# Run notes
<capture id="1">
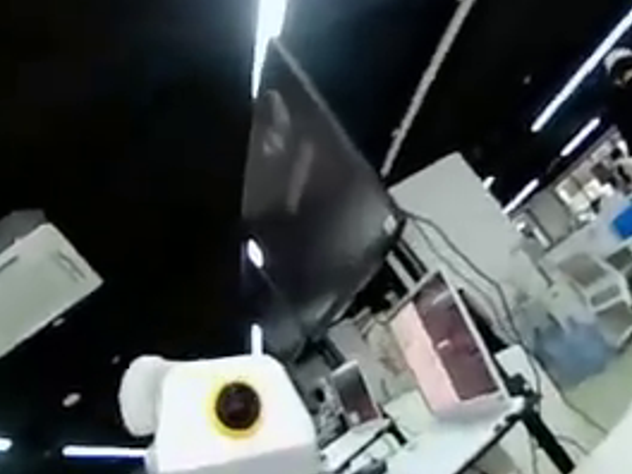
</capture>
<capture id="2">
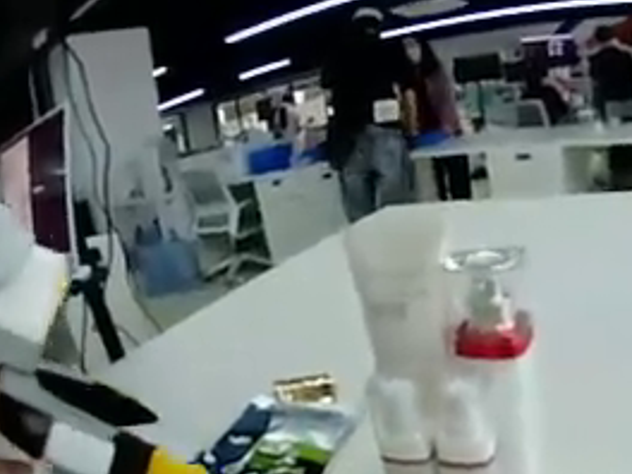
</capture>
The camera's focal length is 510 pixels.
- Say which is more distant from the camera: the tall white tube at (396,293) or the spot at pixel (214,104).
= spot at pixel (214,104)
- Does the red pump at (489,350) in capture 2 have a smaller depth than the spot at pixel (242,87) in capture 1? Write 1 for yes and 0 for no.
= 1
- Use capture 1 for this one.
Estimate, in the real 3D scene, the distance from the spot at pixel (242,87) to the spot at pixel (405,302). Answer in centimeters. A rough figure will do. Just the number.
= 207
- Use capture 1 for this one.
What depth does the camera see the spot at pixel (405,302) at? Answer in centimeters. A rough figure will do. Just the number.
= 90
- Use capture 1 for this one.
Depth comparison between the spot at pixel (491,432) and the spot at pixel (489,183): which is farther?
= spot at pixel (489,183)
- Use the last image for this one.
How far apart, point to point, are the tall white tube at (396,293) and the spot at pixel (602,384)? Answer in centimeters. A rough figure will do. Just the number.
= 24
